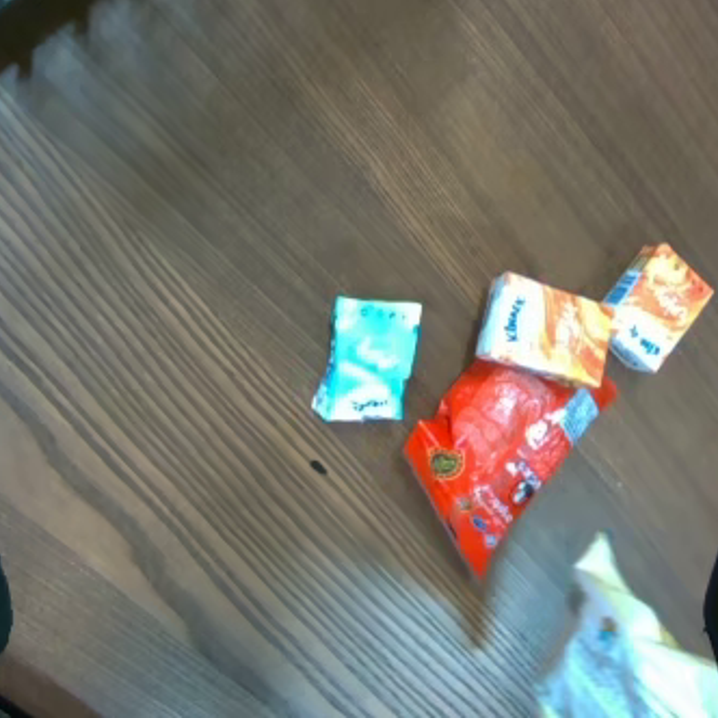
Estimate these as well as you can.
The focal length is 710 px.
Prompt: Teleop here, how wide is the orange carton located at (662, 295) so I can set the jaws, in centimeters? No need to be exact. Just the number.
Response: 8

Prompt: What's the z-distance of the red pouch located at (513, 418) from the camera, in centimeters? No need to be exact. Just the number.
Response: 43

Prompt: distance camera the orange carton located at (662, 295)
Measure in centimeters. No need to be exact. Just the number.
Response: 47

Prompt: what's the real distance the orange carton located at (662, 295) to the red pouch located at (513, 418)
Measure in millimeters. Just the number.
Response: 139

